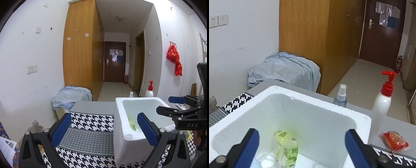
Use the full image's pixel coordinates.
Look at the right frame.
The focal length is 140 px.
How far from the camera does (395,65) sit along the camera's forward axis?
3.199 metres

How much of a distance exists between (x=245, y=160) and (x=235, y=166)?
13mm

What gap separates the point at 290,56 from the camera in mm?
1521

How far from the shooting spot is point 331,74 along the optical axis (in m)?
1.813

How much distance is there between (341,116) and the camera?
0.200 meters

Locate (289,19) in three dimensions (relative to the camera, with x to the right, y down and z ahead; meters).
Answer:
(-0.234, -0.704, 1.415)

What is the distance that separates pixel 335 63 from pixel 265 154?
65.32 inches

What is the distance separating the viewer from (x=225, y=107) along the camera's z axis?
414 millimetres

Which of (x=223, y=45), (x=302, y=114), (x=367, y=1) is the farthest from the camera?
(x=367, y=1)

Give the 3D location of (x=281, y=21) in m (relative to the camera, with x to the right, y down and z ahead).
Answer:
(-0.346, -0.716, 1.470)

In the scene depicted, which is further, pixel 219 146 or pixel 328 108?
pixel 328 108

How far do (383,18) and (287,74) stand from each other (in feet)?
10.130

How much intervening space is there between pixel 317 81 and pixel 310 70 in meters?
0.167

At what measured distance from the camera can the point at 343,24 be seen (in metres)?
1.679

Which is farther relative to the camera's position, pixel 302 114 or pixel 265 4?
pixel 265 4

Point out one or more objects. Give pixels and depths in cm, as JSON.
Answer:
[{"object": "small spray bottle", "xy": [341, 95], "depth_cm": 35.4}, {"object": "white foam box", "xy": [359, 118], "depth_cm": 18.9}, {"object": "red snack packet", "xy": [395, 141], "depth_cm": 31.5}]

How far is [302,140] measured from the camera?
253 millimetres

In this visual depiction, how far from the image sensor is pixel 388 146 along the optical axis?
0.326 m
